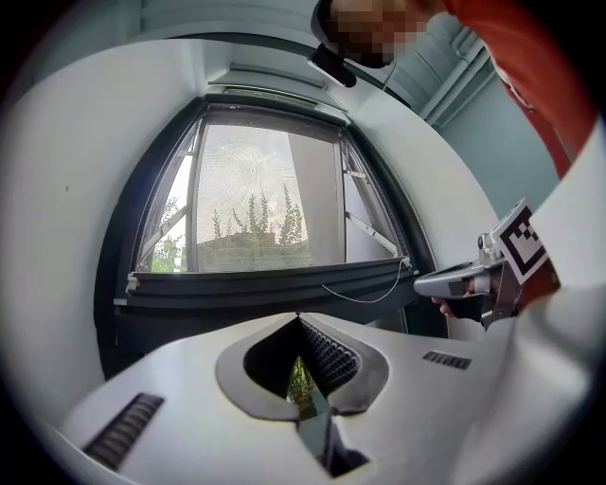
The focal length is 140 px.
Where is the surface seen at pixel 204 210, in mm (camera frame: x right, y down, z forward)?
(-378, -121, 489)

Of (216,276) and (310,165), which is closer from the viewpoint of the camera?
(216,276)

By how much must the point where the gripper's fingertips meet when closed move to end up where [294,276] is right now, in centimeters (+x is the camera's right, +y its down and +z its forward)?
(-2.1, 0.5, 13.1)

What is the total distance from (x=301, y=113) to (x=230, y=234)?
63.2 centimetres

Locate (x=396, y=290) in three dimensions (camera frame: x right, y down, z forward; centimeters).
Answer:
(23.5, 12.1, 31.0)

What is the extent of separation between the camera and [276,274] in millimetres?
233

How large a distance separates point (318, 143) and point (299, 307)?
0.77 m

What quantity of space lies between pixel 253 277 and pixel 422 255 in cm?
47.7

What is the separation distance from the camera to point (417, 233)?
38.9 cm

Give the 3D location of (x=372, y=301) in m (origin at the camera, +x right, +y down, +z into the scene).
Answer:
(0.151, 0.128, 0.275)

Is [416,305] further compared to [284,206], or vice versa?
[284,206]

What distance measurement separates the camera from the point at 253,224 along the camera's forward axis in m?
0.56

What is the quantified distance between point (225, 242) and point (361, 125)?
85.3cm

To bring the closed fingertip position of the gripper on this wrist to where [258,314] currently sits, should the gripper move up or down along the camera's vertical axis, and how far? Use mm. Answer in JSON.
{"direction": "down", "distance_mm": 59}

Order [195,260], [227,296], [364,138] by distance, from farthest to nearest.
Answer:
[364,138] > [195,260] > [227,296]

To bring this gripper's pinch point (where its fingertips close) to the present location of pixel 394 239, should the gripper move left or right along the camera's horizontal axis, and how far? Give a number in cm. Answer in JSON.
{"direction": "right", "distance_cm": 29.6}

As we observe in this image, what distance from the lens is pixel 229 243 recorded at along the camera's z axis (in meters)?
0.53

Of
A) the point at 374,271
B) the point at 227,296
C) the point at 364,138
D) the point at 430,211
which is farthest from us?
the point at 364,138

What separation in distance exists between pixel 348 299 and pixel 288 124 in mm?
747

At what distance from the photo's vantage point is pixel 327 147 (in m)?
0.69

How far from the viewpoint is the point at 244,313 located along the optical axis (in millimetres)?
197

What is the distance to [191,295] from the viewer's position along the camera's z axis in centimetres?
17.9

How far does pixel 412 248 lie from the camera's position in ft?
1.27

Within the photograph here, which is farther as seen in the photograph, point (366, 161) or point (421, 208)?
point (366, 161)

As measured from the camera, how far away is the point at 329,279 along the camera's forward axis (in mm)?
258

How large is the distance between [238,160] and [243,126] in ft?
0.62

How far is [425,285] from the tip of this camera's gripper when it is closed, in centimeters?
17.0
